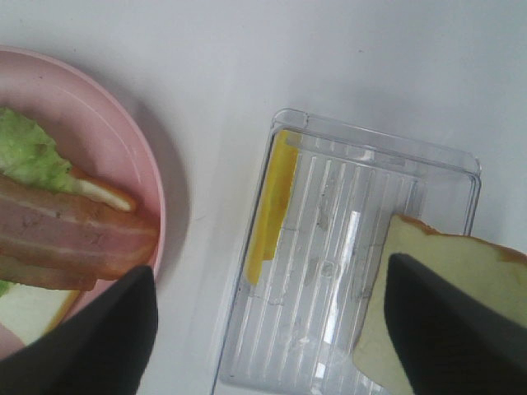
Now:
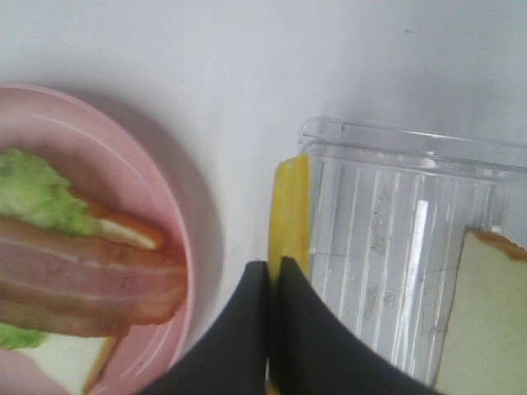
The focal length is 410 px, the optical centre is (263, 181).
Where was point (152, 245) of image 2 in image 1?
[127, 207]
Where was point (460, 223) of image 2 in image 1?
[388, 208]
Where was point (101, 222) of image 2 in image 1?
[81, 182]
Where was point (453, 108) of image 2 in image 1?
[390, 114]
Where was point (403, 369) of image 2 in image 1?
[333, 327]
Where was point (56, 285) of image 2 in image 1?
[32, 237]
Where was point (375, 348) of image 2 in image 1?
[311, 310]
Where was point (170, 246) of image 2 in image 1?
[140, 211]
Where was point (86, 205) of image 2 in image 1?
[69, 165]
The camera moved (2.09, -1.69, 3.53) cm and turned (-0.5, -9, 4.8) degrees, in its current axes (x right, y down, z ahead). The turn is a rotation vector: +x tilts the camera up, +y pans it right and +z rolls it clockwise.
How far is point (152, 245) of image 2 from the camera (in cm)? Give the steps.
Same point in image 1: (127, 207)
Lens distortion: small
Corrected for the turn = (127, 207) rotated by (0.5, 9, -4.8) degrees = (198, 211)
Parallax in x = 198 - 152 = 46 px
Pixels from centre = 198 - 263 = -65 px
Depth = (focal length * move right - pixels from centre * move ahead) / parallax = (410 * 2.09 - (-65) * 3.53) / 46 = (856.9 - (-229.45)) / 46 = 1086.35 / 46 = 23.6 cm
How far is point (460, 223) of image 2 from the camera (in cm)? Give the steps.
Same point in image 1: (388, 208)
Lens distortion: small
Corrected for the turn = (388, 208) rotated by (0.5, 9, -4.8) degrees = (464, 192)
Parallax in y = 192 - 223 = -31 px
Pixels from centre = 192 - 181 = 11 px
Depth = (focal length * move down - pixels from centre * move ahead) / parallax = (410 * (-1.69) - 11 * 3.53) / (-31) = (-692.9 - 38.83) / (-31) = -731.73 / (-31) = 23.6 cm
